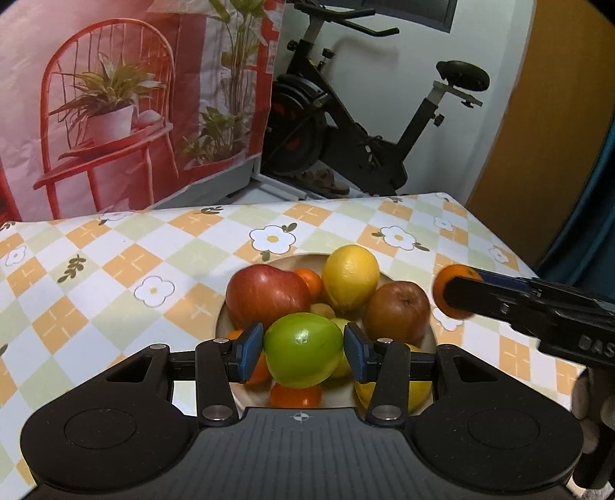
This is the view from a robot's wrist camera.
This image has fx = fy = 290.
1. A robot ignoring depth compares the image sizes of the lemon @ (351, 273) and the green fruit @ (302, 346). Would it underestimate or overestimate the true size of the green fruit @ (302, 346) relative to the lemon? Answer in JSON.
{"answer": "overestimate"}
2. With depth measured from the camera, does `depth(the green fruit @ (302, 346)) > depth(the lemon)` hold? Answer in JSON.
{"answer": "no"}
